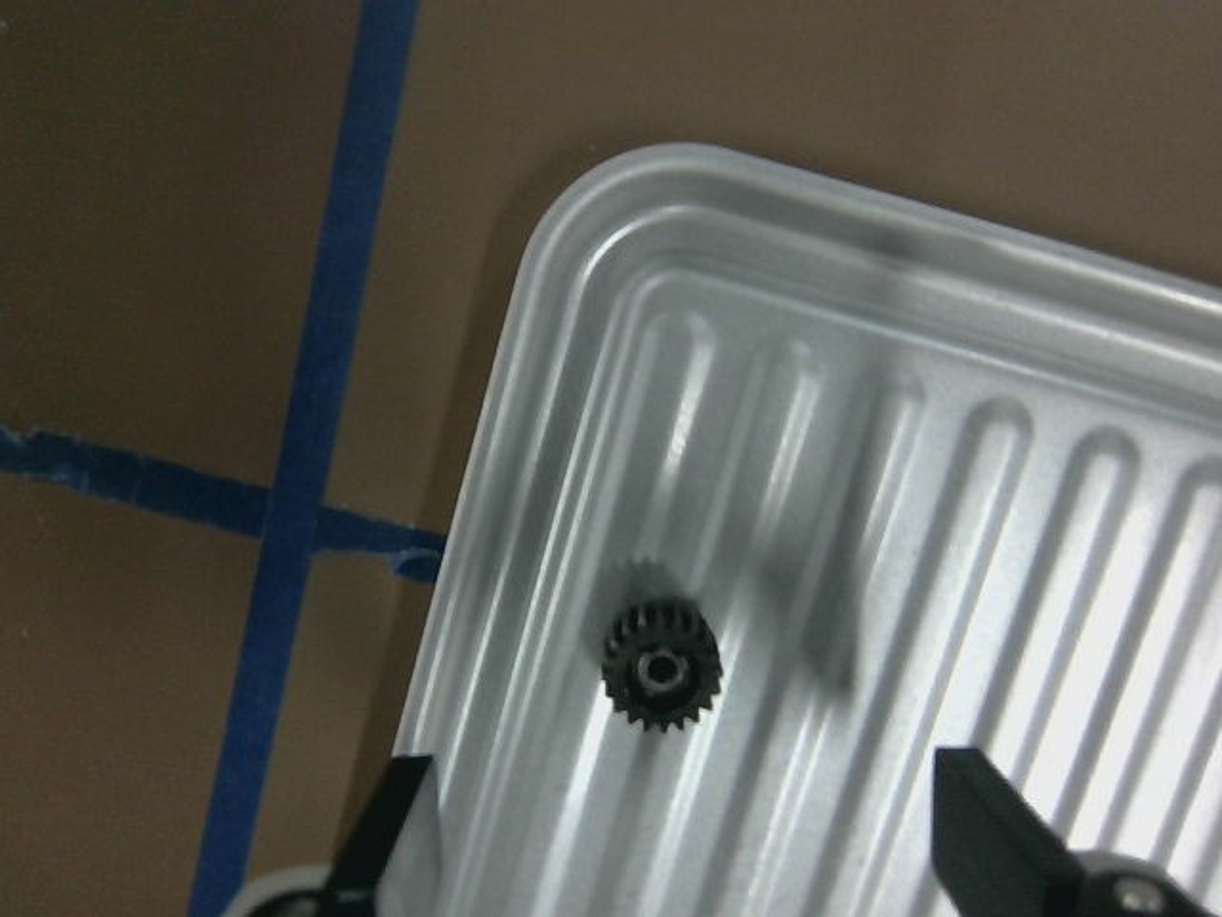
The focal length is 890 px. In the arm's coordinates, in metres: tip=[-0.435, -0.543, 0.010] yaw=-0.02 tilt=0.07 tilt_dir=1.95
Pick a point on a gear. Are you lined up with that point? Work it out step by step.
Gear: at (659, 648)
Going straight down, the gripper lands at: (677, 754)
Offset right in the picture ≈ -0.003 m
Offset up in the picture ≈ 0.024 m
Picture right, in the arm's axes = (cos(yaw), sin(yaw)) = (cos(-0.02), sin(-0.02)) = (1.000, -0.020)
Picture up, in the arm's axes = (-sin(yaw), cos(yaw)) = (0.020, 1.000)
Move = offset right * picture right + offset up * picture up = -0.003 * (1.000, -0.020) + 0.024 * (0.020, 1.000) = (-0.003, 0.024) m
Target = tip + move = (-0.435, -0.543) + (-0.003, 0.024) = (-0.438, -0.519) m
Distance to move = sqrt((-0.003)^2 + 0.024^2) = 0.024 m
Lined up (within 0.02 m)? 0.024 >= 0.02, so no
